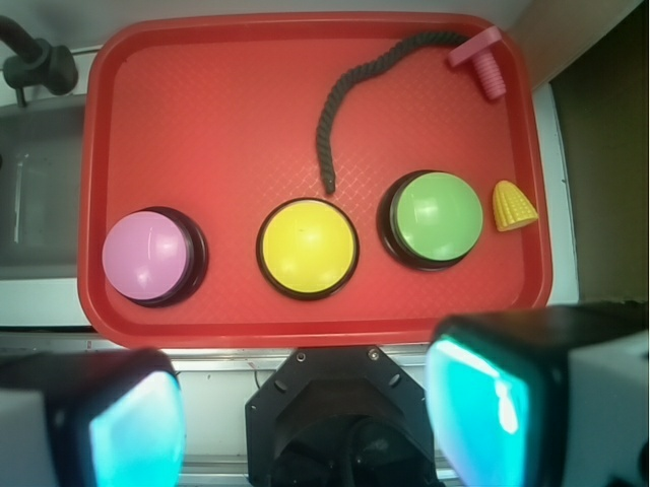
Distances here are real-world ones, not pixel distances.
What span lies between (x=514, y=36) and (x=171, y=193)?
1.186 feet

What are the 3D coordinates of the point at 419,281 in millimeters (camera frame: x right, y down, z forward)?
(96, 29, 289)

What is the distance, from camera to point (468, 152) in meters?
0.301

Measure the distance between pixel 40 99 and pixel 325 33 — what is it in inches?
11.13

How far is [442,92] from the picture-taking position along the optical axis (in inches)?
12.01

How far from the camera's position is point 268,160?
296 mm

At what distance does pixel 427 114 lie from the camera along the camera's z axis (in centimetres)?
30.3

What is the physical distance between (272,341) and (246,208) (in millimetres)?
115

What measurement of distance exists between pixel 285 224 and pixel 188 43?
0.679ft

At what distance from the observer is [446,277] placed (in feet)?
0.951

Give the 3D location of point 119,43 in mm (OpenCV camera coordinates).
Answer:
(-176, -191, 292)

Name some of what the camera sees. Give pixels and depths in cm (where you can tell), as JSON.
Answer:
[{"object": "small yellow corn toy", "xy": [513, 206], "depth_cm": 27.3}, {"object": "pale green button", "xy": [437, 215], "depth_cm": 25.8}, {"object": "red tray", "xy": [204, 113], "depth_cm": 29.9}, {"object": "dark rope", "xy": [331, 108]}, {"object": "yellow button", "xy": [307, 247], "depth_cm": 25.2}, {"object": "larger pink button", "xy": [147, 255], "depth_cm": 24.7}]

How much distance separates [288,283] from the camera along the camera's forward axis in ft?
0.820

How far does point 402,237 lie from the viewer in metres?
0.262

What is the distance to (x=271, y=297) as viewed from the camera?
0.937 ft
